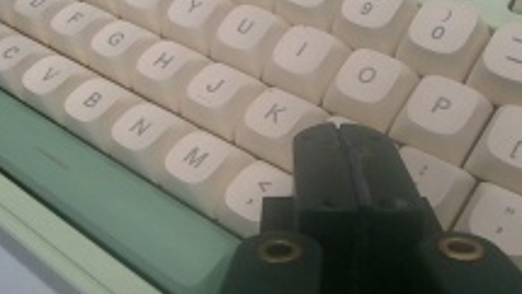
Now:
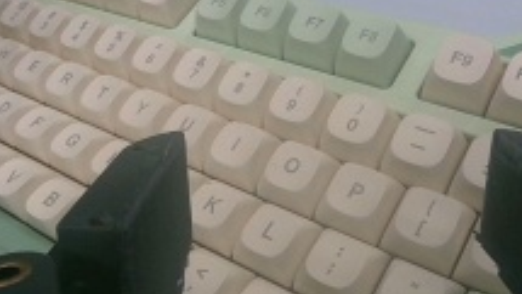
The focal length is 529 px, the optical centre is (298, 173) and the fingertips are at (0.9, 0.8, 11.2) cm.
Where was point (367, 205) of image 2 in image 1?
[454, 122]
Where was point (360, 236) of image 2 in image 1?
[442, 156]
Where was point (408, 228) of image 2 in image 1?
[502, 148]
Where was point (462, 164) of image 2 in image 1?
out of view
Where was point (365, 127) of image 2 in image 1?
[453, 36]
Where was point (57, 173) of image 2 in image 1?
[95, 74]
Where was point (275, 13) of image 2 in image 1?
out of view
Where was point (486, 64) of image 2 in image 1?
out of view
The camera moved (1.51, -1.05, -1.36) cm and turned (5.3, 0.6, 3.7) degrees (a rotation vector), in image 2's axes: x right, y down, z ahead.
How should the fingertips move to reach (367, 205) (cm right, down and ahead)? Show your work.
Match in image 1: (454, 122)
Lens distortion: small
With the camera's turn undone = (454, 122) rotated by (-5.3, -0.6, -3.7) degrees = (445, 161)
Parallax in x = 445 - 367 = 78 px
Pixels from centre = 445 - 298 = 147 px
Depth = (focal length * move right - pixels from centre * move ahead) / parallax = (529 * 1.51 - 147 * (-1.36)) / 78 = (798.79 - (-199.92)) / 78 = 998.71 / 78 = 12.8 cm
Right of the camera = (x - centre x) * depth / focal length = (367 - 298) * 12.8 / 529 = 1.7 cm
Down from the camera = (y - centre y) * depth / focal length = (205 - 173) * 12.8 / 529 = 0.8 cm
From the fingertips = (right, down, depth) - fingertips = (1.7, 0.8, 12.8) - (0.9, 0.8, 11.2) = (0.8, 0.0, 1.6) cm
Between the fingers? no
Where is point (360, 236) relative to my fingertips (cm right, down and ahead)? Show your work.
Match in image 1: (442, 156)
Lens distortion: small
With the camera's turn undone = (442, 156) rotated by (-5.3, -0.6, -3.7) degrees = (436, 196)
Parallax in x = 436 - 360 = 76 px
Pixels from centre = 436 - 298 = 138 px
Depth = (focal length * move right - pixels from centre * move ahead) / parallax = (529 * 1.51 - 138 * (-1.36)) / 76 = (798.79 - (-187.68)) / 76 = 986.47 / 76 = 13.0 cm
Right of the camera = (x - centre x) * depth / focal length = (360 - 298) * 13.0 / 529 = 1.5 cm
Down from the camera = (y - centre y) * depth / focal length = (236 - 173) * 13.0 / 529 = 1.5 cm
From the fingertips = (right, down, depth) - fingertips = (1.5, 1.5, 13.0) - (0.9, 0.8, 11.2) = (0.6, 0.7, 1.8) cm
Between the fingers? maybe
